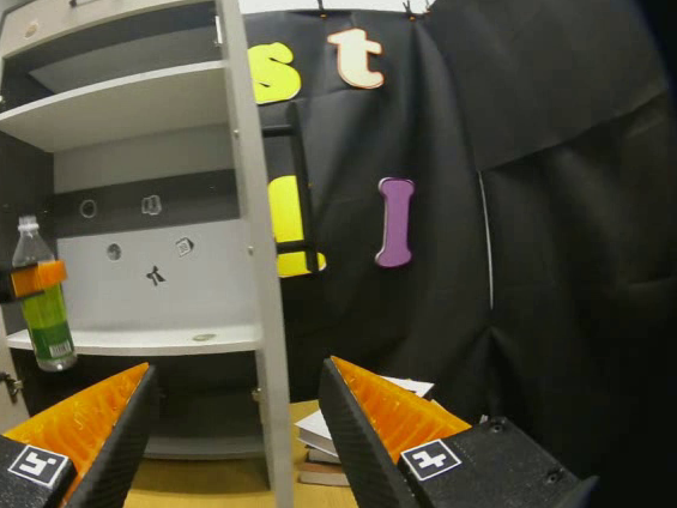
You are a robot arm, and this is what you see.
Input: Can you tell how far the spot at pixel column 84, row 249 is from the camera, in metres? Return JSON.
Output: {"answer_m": 0.698}
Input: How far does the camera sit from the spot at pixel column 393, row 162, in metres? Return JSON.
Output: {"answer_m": 1.067}
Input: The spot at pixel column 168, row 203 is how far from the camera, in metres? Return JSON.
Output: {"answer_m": 0.733}
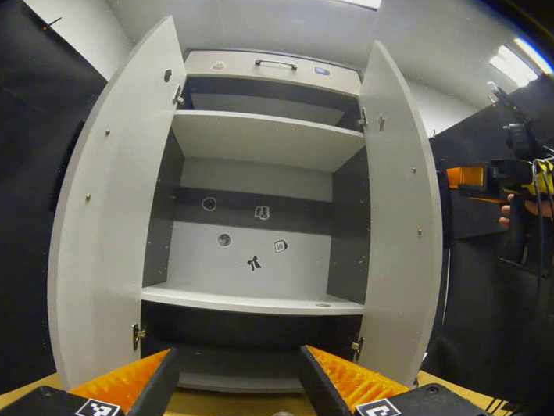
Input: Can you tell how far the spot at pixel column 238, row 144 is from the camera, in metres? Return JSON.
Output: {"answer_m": 0.639}
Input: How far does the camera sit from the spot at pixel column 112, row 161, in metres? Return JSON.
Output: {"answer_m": 0.251}
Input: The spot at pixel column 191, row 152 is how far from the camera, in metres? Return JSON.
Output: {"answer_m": 0.683}
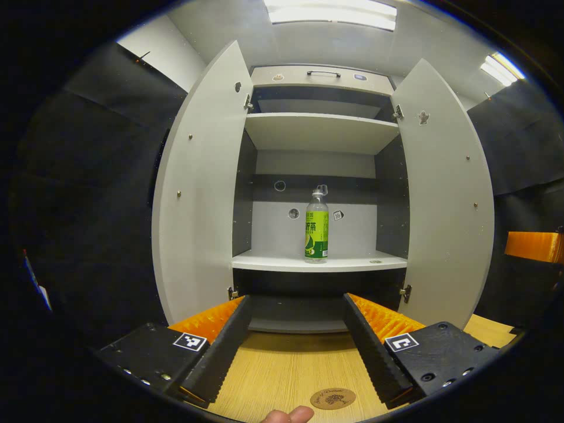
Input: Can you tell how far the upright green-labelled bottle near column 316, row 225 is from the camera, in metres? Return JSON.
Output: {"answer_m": 0.441}
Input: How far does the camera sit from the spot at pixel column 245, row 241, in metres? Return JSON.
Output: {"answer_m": 0.605}
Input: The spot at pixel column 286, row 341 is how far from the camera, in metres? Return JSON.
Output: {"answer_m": 0.496}
